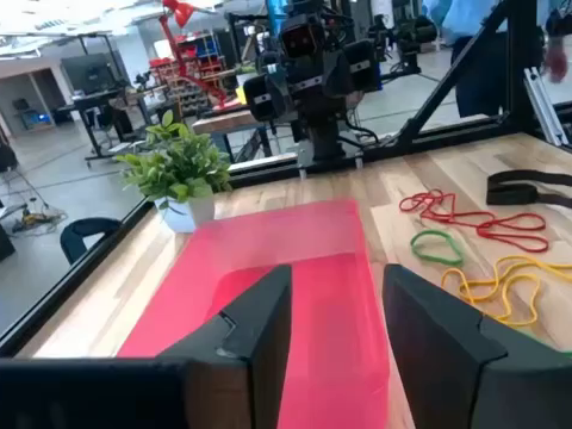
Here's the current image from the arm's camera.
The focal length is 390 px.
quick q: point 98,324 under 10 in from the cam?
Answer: No.
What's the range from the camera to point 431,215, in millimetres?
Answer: It's 490 mm away.
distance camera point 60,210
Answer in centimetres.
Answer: Somewhere near 431.7 cm.
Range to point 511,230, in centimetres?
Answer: Point 511,230 sits about 41.4 cm away.
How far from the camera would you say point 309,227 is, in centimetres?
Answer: The camera is 45.5 cm from point 309,227.
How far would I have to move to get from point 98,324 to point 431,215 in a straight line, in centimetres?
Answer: Best guess: 42.4 cm.
